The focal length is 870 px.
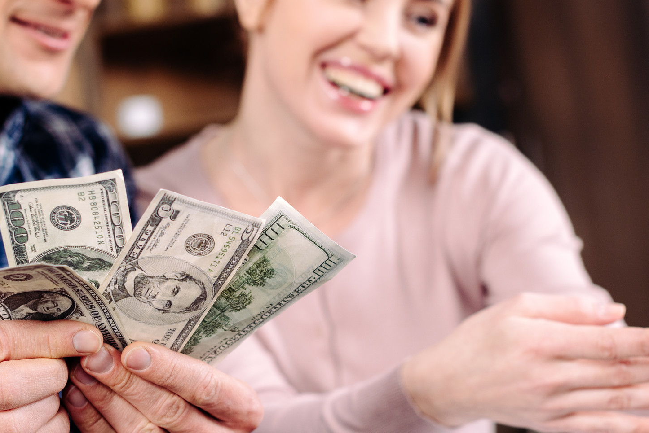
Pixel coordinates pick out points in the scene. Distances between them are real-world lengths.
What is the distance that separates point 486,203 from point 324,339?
0.35 metres

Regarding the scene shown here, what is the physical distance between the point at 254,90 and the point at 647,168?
1493 mm

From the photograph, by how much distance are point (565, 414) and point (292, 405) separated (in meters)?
0.37

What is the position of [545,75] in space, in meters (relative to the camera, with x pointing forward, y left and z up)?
(2.88, -0.73, 0.47)

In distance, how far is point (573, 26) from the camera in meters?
2.77

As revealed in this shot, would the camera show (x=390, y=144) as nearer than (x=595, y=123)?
Yes

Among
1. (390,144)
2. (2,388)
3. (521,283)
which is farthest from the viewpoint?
(390,144)

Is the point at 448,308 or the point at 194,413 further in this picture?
the point at 448,308

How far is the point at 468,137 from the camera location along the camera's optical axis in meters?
1.56

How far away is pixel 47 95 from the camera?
127cm

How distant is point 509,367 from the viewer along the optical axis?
3.04 feet

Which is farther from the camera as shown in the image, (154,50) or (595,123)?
(154,50)

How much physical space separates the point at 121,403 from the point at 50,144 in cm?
66

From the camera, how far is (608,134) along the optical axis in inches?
105

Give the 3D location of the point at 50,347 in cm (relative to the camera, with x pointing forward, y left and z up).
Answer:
(73, 23, -11)

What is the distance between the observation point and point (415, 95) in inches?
58.6

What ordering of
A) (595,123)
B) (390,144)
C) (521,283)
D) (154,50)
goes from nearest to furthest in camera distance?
(521,283), (390,144), (595,123), (154,50)

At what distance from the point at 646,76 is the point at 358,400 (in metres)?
1.85

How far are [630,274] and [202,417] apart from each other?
2073 mm

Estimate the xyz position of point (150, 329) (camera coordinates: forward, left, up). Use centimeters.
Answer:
(77, 15, -10)

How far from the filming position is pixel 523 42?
296 centimetres

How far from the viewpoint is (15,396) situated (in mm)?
718

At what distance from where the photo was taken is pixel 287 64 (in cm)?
141
